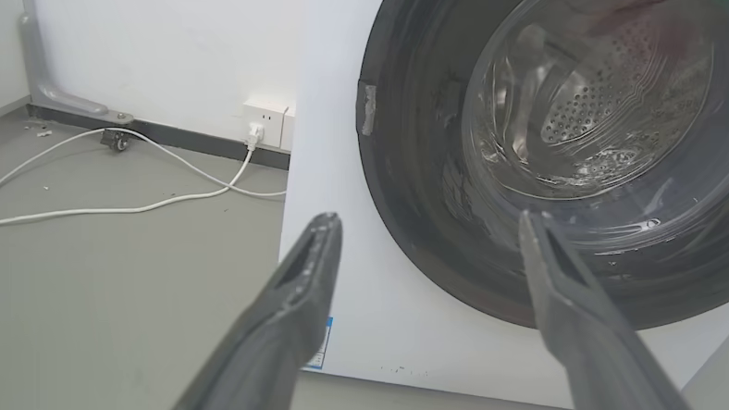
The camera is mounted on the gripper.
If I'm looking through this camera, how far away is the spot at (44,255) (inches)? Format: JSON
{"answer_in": 35.1}
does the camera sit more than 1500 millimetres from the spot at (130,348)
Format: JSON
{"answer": false}
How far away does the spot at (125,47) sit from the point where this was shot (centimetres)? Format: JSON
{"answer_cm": 114.9}
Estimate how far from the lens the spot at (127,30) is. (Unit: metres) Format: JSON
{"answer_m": 1.120}
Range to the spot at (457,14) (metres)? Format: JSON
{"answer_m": 0.376}
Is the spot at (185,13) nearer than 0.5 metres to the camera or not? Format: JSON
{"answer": false}
